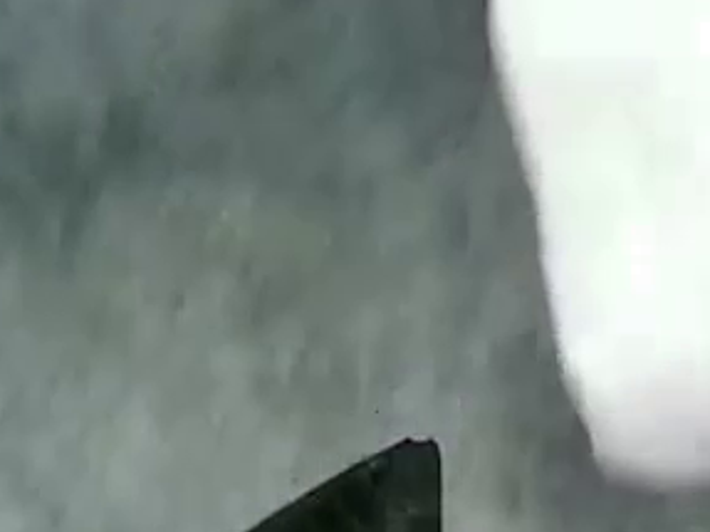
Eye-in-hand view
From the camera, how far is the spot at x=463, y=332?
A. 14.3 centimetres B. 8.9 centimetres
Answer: A
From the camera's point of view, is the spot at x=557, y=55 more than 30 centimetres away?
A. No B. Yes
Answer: A
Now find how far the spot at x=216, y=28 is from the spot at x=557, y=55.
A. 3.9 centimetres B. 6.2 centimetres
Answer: A
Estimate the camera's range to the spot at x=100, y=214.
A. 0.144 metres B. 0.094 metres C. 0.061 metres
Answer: A
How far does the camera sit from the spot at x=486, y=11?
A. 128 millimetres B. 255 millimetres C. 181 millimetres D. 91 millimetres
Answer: A
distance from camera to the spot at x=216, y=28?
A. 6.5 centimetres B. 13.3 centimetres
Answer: B
